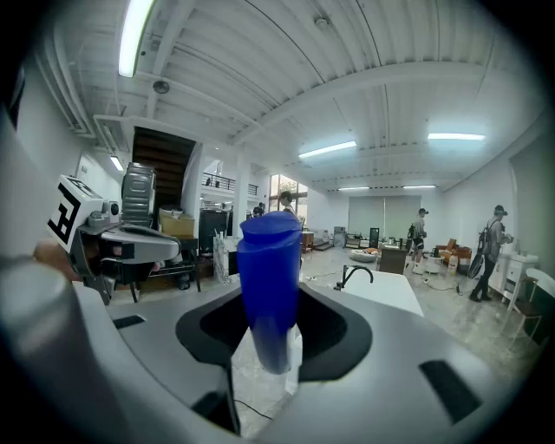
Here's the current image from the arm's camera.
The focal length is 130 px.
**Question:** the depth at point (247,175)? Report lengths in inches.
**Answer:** 115.1 in.

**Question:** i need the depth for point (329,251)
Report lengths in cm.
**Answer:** 493.7 cm, roughly.

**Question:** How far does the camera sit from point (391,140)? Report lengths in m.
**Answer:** It's 1.955 m away.

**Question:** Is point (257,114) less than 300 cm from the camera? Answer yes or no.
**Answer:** yes

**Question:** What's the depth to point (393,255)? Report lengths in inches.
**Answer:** Roughly 75.6 in from the viewpoint.

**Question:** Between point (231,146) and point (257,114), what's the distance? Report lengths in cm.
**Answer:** roughly 93.2 cm

